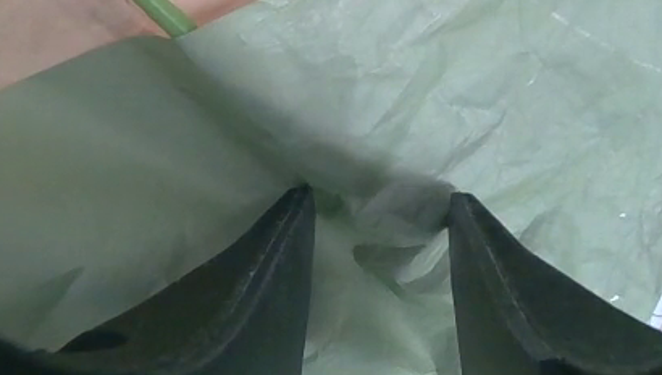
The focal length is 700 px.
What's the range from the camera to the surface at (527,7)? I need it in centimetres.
14.6cm.
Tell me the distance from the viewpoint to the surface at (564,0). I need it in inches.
5.8in.
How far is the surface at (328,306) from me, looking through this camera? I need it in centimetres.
15.8cm.
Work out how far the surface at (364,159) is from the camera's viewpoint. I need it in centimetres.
14.6cm.
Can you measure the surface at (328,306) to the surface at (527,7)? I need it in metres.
0.079m.
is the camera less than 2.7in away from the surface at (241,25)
No.
